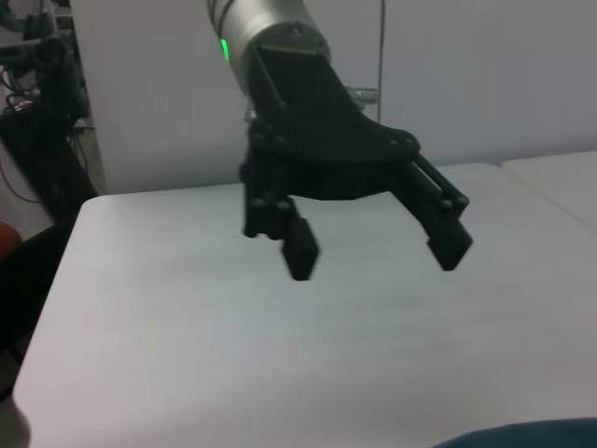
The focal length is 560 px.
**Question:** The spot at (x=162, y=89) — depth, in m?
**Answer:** 0.784 meters from the camera.

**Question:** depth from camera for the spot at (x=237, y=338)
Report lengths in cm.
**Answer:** 48.8 centimeters.

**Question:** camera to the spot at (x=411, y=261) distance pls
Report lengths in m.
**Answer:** Around 0.591 meters.

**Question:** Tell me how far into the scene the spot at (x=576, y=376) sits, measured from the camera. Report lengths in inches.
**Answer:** 16.7 inches or so.

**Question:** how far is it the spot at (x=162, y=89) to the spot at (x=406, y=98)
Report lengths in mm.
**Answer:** About 353 millimeters apart.

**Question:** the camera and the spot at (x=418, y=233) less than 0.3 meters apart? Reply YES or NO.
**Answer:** NO

